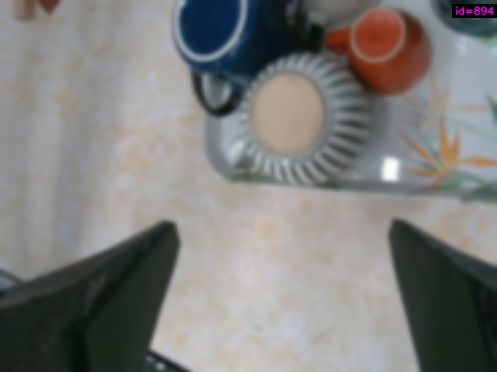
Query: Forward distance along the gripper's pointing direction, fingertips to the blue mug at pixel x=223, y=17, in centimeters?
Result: Roughly 18.1 cm.
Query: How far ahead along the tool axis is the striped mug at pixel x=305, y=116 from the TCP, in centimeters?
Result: Roughly 10.8 cm.
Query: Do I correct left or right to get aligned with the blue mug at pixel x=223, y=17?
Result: Left.
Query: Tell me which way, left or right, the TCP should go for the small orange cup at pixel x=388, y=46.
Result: Right.
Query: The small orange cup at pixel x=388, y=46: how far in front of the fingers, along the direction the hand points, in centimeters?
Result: Roughly 14.5 cm.
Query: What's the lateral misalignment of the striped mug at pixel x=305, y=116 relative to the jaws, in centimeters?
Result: Right: 1.3 cm.
